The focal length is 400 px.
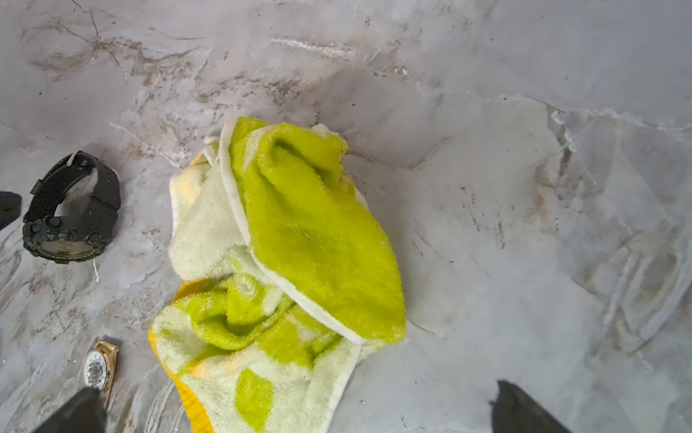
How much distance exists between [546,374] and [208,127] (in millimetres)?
265

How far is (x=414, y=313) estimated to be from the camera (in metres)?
0.25

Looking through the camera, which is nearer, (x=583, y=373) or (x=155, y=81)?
(x=583, y=373)

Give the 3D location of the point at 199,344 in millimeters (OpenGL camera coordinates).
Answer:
(-99, -78, -260)

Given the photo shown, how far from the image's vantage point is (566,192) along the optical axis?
24.0 centimetres

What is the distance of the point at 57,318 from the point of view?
0.30 metres

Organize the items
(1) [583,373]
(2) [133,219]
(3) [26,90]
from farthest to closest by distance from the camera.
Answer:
1. (3) [26,90]
2. (2) [133,219]
3. (1) [583,373]

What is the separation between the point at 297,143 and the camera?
0.20 m

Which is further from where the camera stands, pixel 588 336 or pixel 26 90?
pixel 26 90

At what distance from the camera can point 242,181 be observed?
21.9 centimetres

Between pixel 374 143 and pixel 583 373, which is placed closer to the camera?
pixel 583 373

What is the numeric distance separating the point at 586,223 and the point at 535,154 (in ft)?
0.14

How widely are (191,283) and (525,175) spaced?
0.746ft

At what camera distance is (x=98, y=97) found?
12.80 inches

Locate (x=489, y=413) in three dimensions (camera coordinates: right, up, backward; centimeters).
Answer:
(7.5, -9.7, -23.3)

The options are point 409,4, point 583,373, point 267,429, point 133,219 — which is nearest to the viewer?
point 583,373

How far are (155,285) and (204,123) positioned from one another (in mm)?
121

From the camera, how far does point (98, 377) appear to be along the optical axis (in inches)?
10.95

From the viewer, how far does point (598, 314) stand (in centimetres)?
22.9

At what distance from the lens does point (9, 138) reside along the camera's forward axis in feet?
1.12

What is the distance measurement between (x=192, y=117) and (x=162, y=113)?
1.18 inches

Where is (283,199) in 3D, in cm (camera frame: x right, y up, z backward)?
(-3.5, 0.9, -20.9)

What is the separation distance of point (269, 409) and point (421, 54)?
0.775 feet
